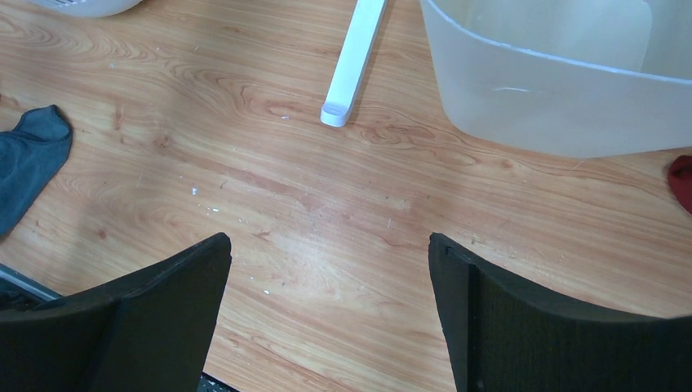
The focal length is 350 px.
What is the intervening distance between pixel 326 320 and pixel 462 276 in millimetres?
339

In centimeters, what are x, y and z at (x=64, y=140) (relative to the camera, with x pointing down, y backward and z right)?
(-8.1, -52.1, -41.9)

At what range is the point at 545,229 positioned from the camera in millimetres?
355

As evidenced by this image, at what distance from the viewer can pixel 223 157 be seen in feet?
1.50

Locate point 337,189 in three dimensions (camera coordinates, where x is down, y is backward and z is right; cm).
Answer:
(-0.6, -41.4, -0.6)

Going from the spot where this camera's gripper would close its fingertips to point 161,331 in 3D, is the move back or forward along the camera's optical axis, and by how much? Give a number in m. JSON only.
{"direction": "back", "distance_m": 0.058}

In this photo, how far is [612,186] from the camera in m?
0.34

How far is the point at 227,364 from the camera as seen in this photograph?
0.45 m

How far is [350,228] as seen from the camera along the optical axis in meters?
0.41

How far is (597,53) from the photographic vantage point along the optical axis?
343mm

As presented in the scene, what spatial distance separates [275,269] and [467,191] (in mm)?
245

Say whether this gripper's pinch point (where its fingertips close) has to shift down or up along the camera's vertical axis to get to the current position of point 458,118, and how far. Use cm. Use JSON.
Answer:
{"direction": "up", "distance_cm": 8.7}

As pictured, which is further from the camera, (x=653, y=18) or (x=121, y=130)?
(x=121, y=130)

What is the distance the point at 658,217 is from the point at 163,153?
22.56 inches

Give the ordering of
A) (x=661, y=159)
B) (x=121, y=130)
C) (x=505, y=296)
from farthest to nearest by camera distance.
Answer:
1. (x=121, y=130)
2. (x=661, y=159)
3. (x=505, y=296)

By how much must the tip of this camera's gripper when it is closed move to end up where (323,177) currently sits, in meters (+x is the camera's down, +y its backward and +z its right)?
(-0.039, -0.270, -0.017)

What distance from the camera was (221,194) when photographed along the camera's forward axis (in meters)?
0.46

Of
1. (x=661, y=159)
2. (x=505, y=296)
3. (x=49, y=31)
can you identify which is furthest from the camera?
(x=49, y=31)

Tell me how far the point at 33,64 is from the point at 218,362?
0.54 m

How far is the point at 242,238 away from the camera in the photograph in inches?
17.61

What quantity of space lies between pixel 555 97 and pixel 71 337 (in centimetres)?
18.6

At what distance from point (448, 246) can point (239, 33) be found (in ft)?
1.42

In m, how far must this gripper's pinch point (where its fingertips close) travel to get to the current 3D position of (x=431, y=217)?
0.26

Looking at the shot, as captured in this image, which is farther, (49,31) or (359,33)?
(49,31)

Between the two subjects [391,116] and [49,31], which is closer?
[391,116]

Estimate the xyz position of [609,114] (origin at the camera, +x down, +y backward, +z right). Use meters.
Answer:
(-0.036, -0.160, 0.123)

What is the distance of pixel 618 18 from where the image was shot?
338mm
